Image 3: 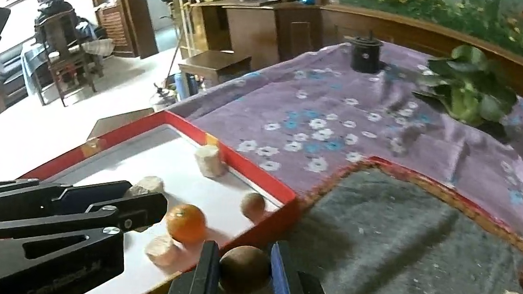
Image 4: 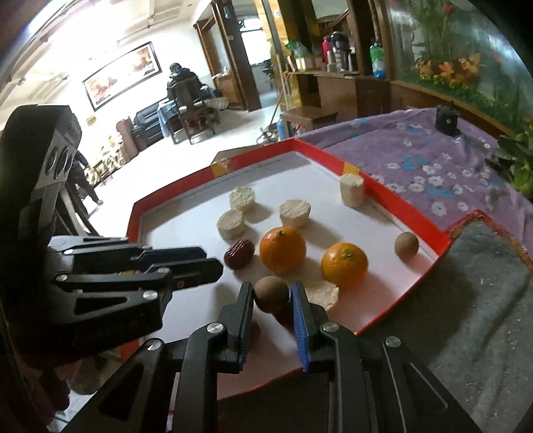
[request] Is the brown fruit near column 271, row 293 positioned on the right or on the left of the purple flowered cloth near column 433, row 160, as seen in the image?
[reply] left
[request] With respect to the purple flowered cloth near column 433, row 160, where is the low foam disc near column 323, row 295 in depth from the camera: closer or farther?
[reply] closer
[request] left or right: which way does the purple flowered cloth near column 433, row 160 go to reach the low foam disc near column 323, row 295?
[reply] left
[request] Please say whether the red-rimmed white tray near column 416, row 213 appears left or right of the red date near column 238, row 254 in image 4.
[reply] right
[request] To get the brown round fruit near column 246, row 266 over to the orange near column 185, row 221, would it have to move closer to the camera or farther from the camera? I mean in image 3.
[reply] farther
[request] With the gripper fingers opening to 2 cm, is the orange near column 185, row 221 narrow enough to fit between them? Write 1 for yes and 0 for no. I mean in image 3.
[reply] 0
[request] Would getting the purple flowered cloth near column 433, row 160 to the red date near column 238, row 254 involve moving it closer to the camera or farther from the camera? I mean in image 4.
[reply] closer
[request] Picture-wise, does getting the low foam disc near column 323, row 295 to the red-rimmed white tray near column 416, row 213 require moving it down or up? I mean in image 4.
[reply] up
